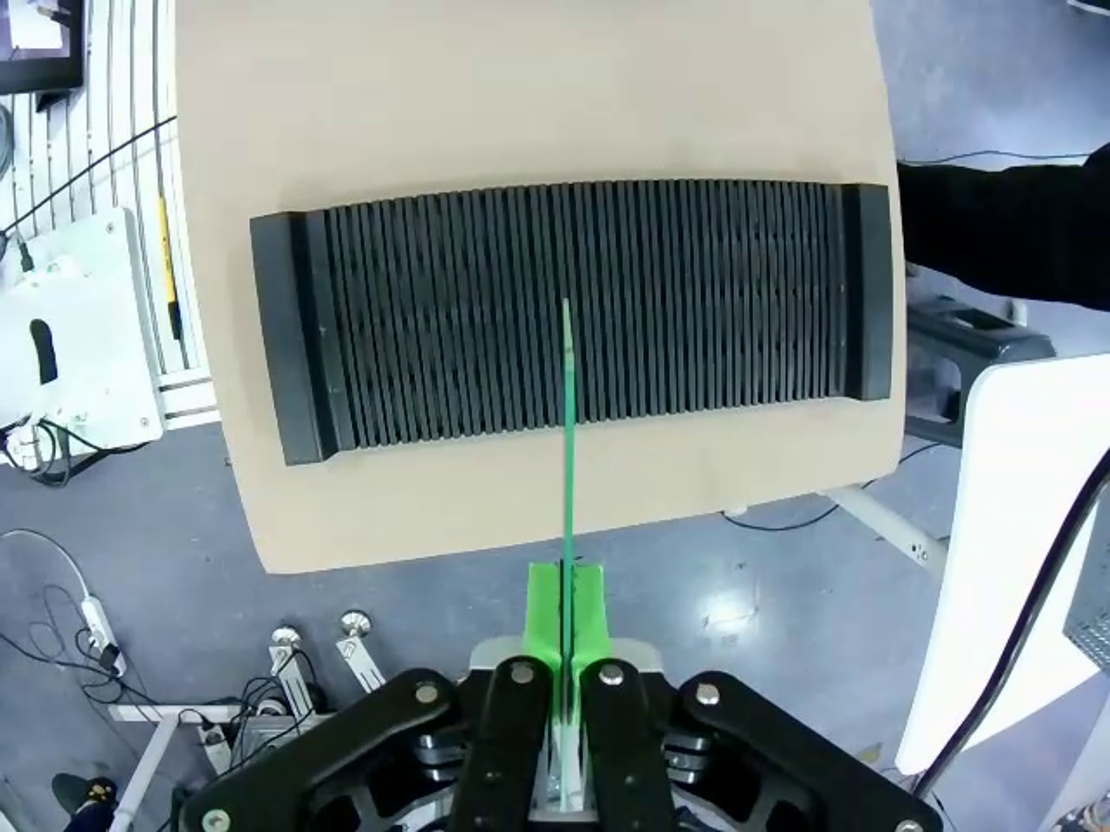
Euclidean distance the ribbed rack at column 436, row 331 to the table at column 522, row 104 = 18.3 cm
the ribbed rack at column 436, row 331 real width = 17.7 cm
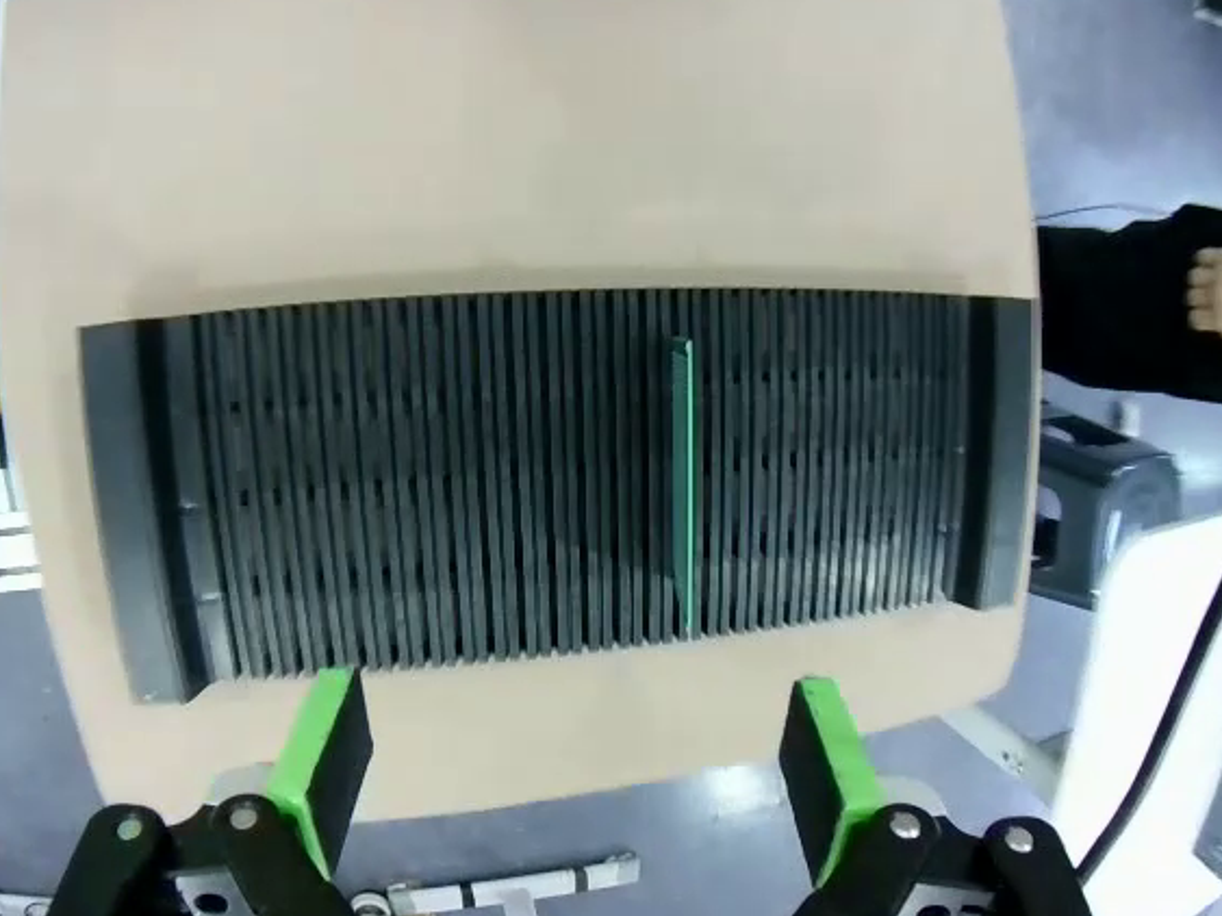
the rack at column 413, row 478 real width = 17.6 cm
